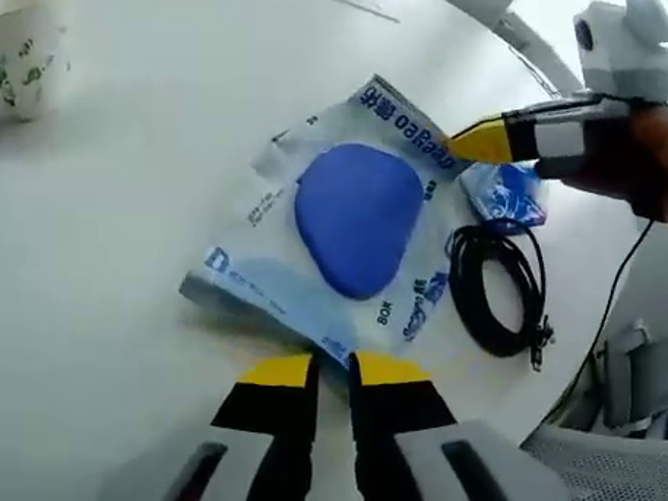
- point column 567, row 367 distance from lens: 0.228 meters.
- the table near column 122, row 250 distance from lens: 0.116 meters.
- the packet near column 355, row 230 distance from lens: 0.163 meters.
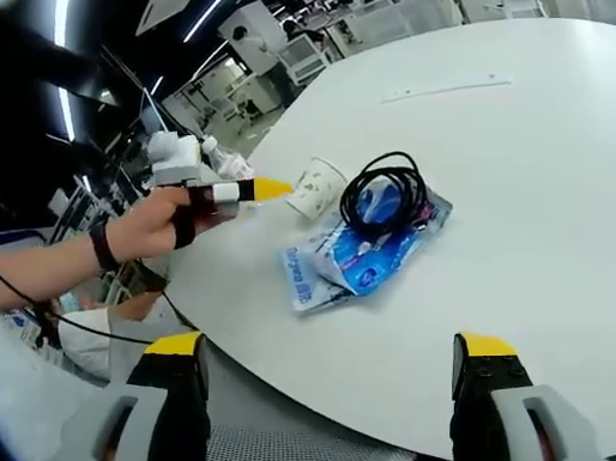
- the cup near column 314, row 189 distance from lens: 0.355 meters.
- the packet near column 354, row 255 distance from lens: 0.279 meters.
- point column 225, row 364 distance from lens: 0.322 meters.
